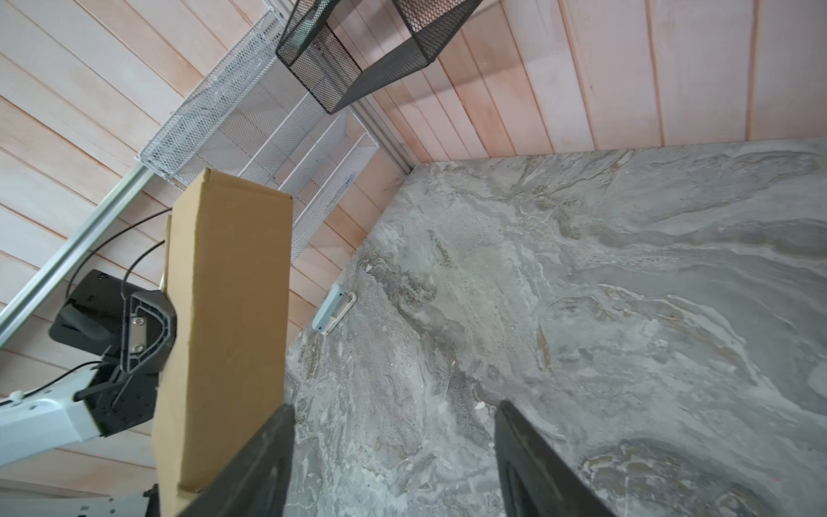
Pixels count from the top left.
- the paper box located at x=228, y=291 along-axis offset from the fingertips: 8.0 centimetres.
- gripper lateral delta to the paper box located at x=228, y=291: Left: 10.0 centimetres.
